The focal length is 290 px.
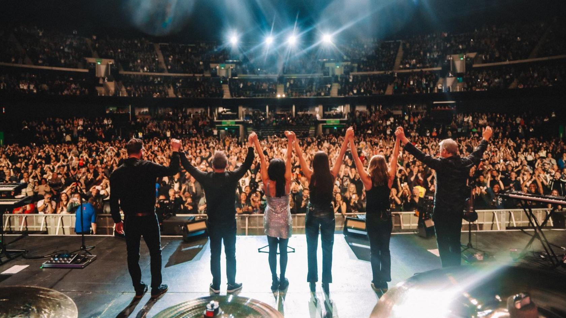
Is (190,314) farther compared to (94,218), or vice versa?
(94,218)

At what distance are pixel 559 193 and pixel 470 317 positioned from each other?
25.0 feet

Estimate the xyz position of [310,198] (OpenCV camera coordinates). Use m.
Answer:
(0.28, 0.39, 2.91)

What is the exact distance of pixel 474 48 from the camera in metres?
21.5

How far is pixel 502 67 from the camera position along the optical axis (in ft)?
65.7

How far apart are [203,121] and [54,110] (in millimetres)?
9985

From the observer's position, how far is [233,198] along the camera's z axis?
3020mm

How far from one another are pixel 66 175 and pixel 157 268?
687 centimetres

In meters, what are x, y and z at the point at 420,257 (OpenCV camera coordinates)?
(1.85, 1.33, 3.94)

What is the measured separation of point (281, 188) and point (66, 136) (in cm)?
1755

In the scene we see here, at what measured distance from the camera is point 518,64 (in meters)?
19.2

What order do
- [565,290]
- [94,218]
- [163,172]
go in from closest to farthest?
[565,290] → [163,172] → [94,218]

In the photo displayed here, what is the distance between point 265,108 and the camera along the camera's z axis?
2522 cm

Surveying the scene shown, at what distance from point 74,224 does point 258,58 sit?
984 inches

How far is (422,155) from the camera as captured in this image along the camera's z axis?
2979 millimetres

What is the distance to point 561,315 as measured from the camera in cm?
85

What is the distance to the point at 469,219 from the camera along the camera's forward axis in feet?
12.4

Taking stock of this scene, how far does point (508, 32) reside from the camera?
2131 centimetres

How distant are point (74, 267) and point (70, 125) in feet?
55.9

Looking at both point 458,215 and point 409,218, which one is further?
point 409,218

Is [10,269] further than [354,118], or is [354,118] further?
[354,118]

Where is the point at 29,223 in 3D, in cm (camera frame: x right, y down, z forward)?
(-464, 118, 535)

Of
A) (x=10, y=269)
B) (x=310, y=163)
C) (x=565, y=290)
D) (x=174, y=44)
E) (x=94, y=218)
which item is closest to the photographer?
(x=565, y=290)
